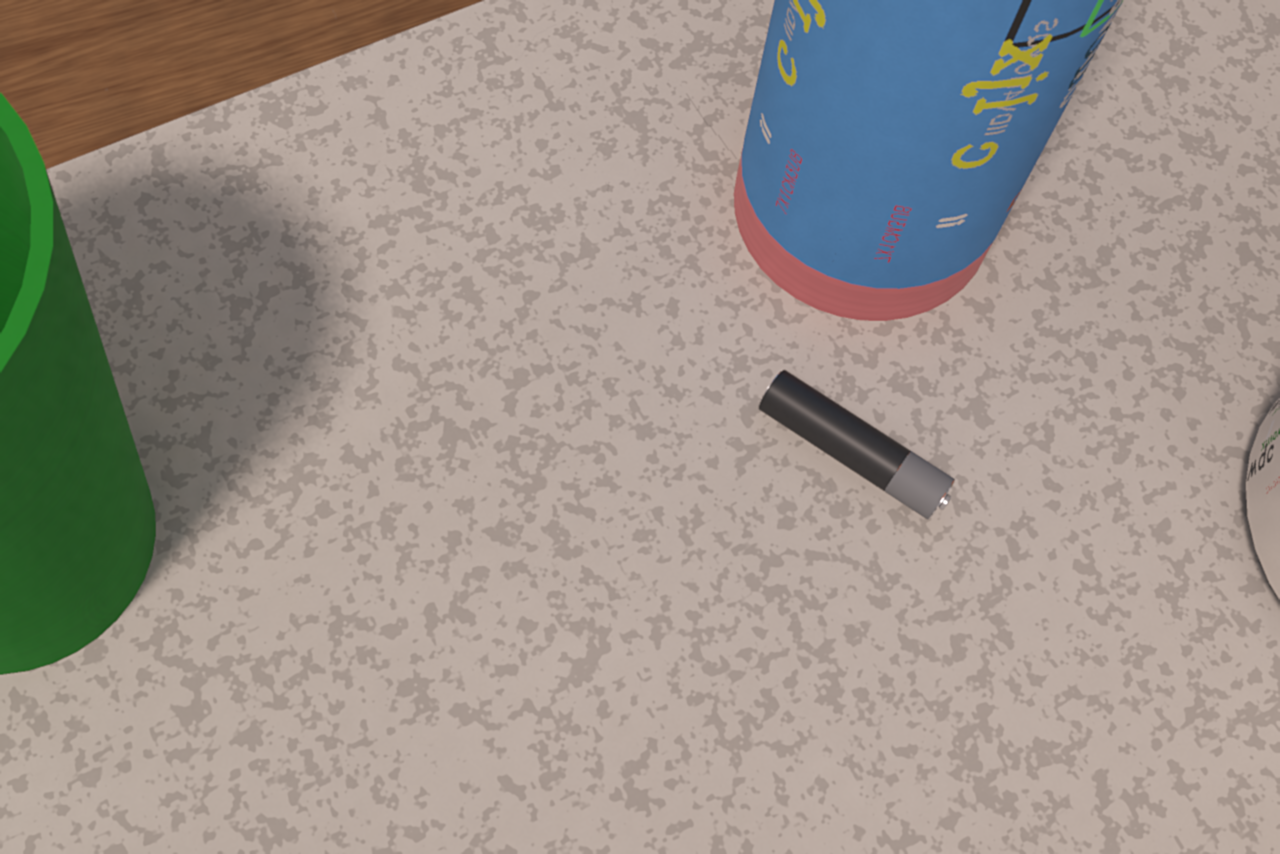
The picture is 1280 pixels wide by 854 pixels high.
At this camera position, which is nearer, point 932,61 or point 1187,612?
point 932,61

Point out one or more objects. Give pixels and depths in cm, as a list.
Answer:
- battery (856, 444): 31.2 cm

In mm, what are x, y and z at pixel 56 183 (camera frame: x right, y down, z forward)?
(-134, -56, 338)

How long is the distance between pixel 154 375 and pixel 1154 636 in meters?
0.221

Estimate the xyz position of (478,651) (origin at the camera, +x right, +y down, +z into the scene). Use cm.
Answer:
(-3.3, 4.6, 29.9)

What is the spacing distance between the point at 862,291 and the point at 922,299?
1.6 centimetres

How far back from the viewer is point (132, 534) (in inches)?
11.07

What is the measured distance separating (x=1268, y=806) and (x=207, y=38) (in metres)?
1.200

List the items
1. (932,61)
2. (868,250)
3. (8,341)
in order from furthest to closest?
(868,250) > (932,61) > (8,341)

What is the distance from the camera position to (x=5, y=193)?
233 millimetres

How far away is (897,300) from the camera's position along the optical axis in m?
0.328

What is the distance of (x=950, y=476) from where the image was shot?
0.312 m

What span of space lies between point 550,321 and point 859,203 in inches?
3.00

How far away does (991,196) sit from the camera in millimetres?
297

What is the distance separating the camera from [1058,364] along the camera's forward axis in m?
0.335

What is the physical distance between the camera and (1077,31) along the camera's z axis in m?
0.251

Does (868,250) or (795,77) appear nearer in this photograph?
(795,77)

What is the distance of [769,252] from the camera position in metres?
0.332
